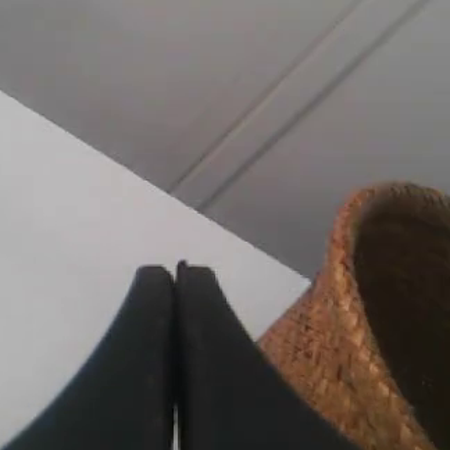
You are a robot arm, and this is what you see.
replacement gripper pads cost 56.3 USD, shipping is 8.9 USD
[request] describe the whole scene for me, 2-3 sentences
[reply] A dark two-fingered gripper comes in from the bottom of the frame over a plain white surface. A brown woven basket with a dark interior is partly visible at the right. The background is plain grey with a couple of diagonal lines running across it.
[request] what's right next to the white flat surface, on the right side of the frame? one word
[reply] Basket
[request] hmm, the straw basket near column 445, row 346... left of my hand or right?
[reply] Right.
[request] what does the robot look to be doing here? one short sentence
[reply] The gripper seems to be moving near a woven container, maybe to pick from it or place something in it, but the exact task isn't clear.
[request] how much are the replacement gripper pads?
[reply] 56.3 USD
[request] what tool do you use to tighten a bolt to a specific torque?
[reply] A torque wrench
